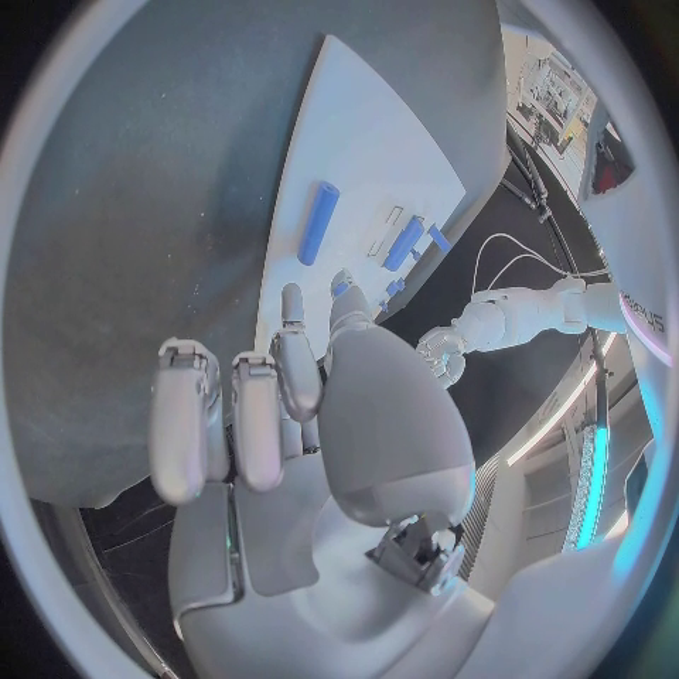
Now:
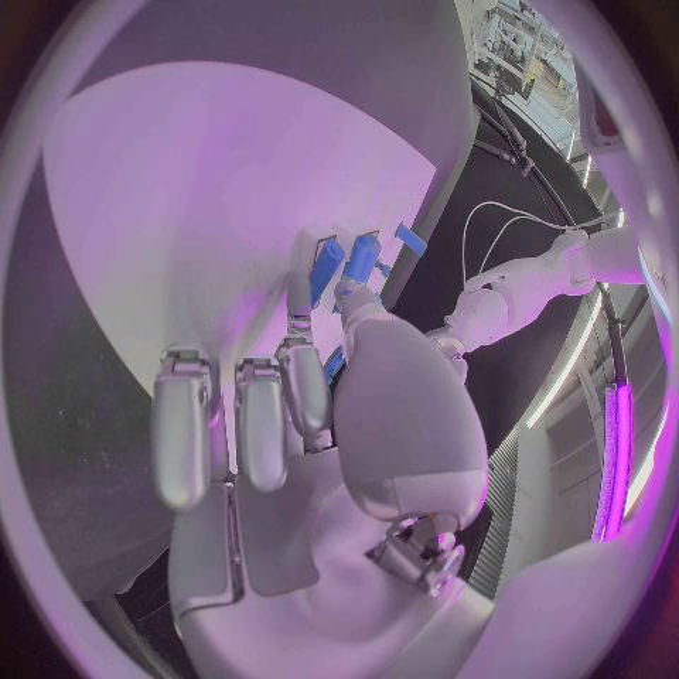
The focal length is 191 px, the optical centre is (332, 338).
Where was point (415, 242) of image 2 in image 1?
[442, 242]
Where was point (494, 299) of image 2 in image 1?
[495, 311]
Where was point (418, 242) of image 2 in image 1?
[444, 243]
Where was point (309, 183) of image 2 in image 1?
[401, 169]
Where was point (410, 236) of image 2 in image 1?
[439, 237]
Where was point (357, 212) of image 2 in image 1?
[413, 201]
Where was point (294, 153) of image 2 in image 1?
[402, 150]
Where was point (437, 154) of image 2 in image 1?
[469, 180]
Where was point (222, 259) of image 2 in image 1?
[355, 186]
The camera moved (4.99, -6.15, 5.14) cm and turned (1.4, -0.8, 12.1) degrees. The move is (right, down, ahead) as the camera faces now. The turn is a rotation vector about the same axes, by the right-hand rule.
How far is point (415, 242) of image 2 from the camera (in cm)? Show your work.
In image 1: (442, 242)
Lens distortion: too large to triangulate
Estimated depth ≈ 21.8 cm
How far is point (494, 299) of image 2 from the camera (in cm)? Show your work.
In image 1: (495, 311)
Lens distortion: too large to triangulate
Estimated depth ≈ 28.2 cm
